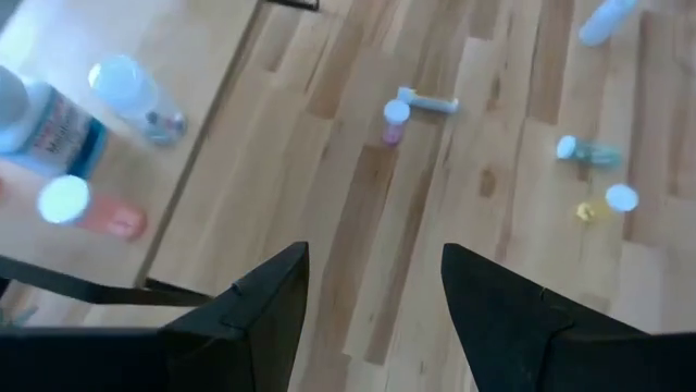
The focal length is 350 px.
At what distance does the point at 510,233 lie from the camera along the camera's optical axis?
0.392m

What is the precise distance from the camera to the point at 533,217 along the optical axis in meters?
0.397

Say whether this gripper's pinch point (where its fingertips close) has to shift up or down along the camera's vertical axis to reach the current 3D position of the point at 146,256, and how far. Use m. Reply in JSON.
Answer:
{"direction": "down", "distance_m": 0.020}

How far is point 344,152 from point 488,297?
35.3 centimetres

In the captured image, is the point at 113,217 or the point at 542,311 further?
the point at 113,217

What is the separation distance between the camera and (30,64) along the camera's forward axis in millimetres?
280

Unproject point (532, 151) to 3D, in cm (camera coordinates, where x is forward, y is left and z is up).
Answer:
(42.1, -21.9, 5.6)

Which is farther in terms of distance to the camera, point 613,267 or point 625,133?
point 625,133

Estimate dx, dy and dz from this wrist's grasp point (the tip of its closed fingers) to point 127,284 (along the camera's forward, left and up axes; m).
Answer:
(0.122, 0.158, -0.038)

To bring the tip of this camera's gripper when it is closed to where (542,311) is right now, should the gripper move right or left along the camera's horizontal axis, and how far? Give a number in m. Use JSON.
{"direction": "right", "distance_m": 0.025}

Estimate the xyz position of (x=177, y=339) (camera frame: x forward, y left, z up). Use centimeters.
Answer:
(3.9, 1.9, -1.5)

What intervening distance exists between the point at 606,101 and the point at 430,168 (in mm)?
247

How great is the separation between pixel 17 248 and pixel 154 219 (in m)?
0.093

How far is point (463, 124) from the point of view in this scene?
431mm

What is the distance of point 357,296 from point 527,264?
19.0 centimetres

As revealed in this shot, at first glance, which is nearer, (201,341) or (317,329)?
(201,341)

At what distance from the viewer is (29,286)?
0.373 m

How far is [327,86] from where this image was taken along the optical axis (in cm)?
44.7

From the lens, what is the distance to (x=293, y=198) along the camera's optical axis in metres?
0.404

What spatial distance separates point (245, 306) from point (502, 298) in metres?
0.051

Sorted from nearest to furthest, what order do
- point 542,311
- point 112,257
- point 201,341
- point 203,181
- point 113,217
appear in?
point 201,341
point 542,311
point 113,217
point 112,257
point 203,181

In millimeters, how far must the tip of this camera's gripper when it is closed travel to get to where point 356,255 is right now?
279

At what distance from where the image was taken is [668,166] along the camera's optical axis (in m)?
0.415

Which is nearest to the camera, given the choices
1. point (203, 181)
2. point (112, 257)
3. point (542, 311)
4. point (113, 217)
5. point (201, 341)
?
point (201, 341)

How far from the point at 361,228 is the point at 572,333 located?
1.109 ft

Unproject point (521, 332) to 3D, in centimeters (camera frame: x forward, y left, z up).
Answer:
(6.6, -3.2, -2.5)

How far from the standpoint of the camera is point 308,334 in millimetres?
361
